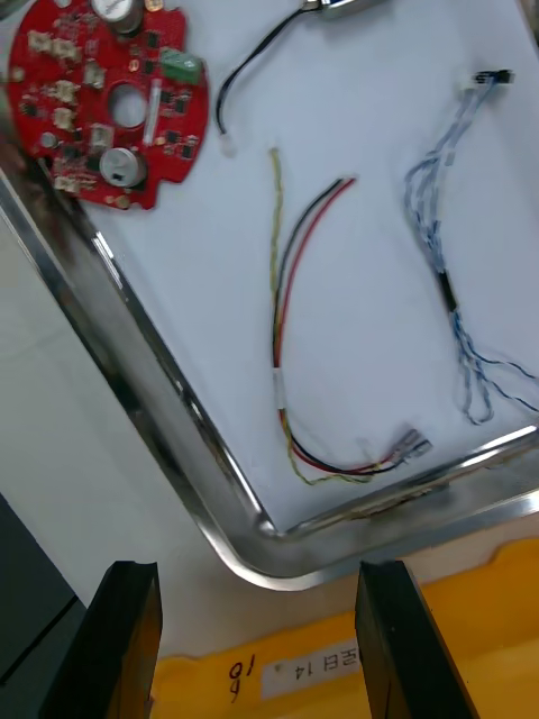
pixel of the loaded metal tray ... (168, 415)
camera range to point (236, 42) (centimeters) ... 19.4
